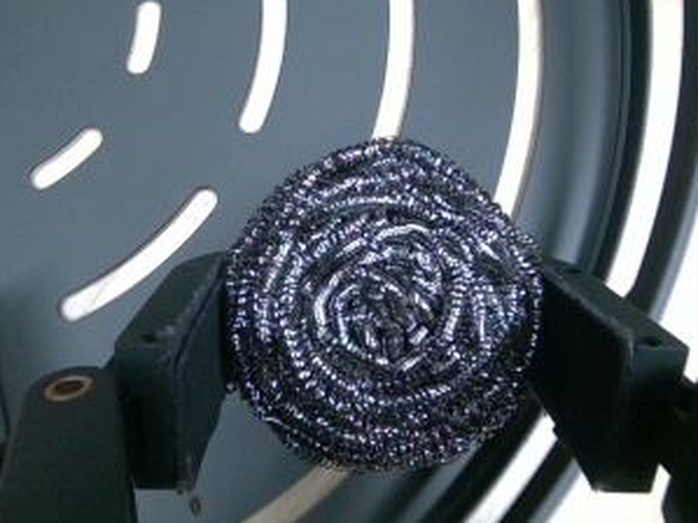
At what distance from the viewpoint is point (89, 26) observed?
0.518 feet

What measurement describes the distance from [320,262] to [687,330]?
5.18 inches

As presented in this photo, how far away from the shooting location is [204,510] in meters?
0.140

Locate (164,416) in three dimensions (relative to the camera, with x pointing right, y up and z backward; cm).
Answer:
(-2.4, -2.0, -6.5)

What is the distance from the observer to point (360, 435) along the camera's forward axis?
0.230 ft

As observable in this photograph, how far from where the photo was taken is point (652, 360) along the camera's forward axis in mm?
68

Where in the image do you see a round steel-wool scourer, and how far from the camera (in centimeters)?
[384,304], 6.9 centimeters

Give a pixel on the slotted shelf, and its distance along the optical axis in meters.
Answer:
(10,82), 0.155 meters

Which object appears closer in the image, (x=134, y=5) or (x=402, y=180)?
(x=402, y=180)

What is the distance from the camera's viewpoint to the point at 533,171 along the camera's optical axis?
0.155 metres

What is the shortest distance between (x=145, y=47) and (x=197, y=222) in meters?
0.060

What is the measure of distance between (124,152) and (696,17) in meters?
0.159

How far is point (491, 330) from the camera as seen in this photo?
0.071m

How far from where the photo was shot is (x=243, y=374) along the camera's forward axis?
0.075 m

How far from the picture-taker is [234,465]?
0.465 ft

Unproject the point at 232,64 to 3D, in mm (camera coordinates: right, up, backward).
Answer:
(-37, 62, -158)

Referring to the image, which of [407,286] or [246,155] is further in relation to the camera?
[246,155]

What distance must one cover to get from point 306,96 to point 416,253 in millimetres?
102
